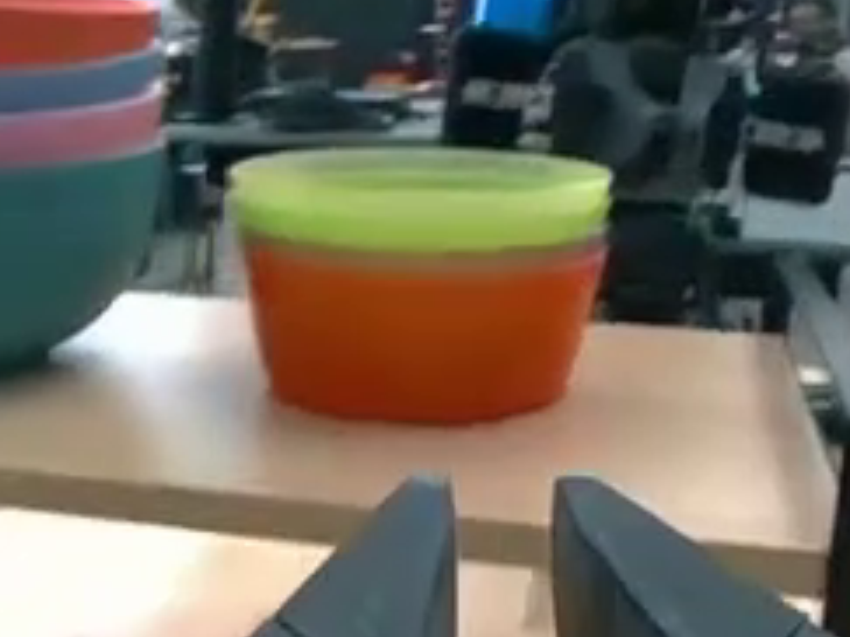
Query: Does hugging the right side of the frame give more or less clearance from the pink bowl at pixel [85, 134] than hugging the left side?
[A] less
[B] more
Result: [B]
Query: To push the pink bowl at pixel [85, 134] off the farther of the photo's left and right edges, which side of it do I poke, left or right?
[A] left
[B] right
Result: [A]
